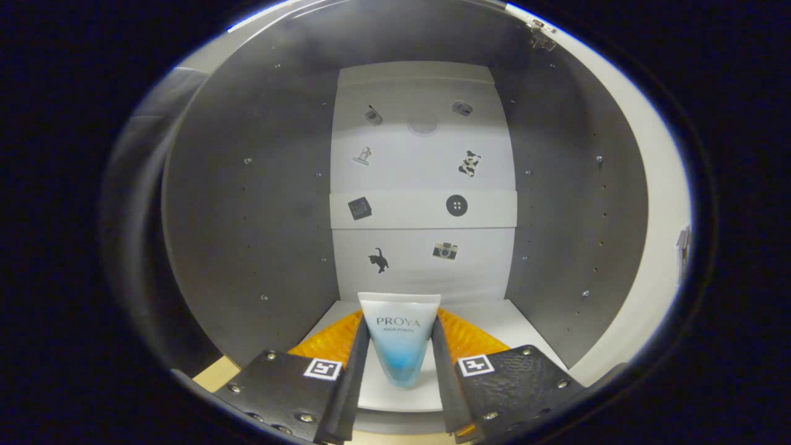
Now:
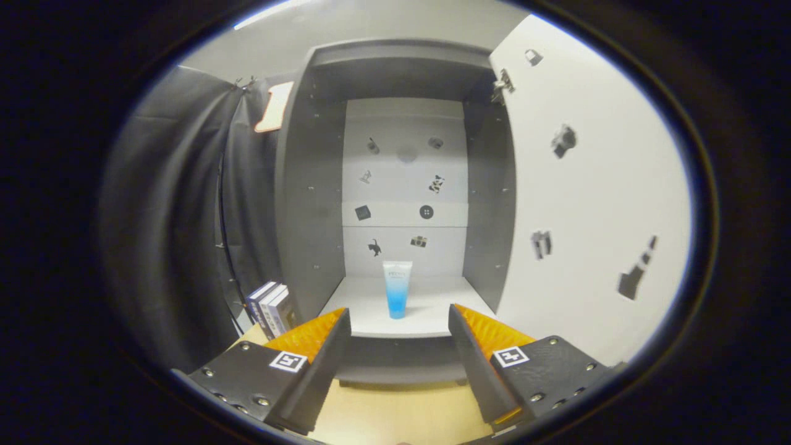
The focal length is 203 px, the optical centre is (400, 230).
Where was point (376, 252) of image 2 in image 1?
[380, 267]
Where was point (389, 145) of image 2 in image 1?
[396, 113]
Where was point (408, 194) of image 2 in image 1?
[428, 179]
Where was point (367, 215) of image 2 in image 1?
[366, 212]
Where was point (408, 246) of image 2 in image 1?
[429, 258]
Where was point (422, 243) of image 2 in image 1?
[451, 254]
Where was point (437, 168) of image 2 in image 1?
[469, 140]
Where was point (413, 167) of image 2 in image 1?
[433, 139]
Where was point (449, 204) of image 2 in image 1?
[490, 192]
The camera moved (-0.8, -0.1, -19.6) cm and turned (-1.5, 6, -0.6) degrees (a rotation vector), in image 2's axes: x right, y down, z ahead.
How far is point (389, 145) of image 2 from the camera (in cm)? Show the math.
In image 1: (396, 113)
Lens distortion: too large to triangulate
Depth: about 52.5 cm
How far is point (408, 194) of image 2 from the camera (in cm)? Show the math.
In image 1: (428, 179)
Lens distortion: too large to triangulate
Depth: about 55.0 cm
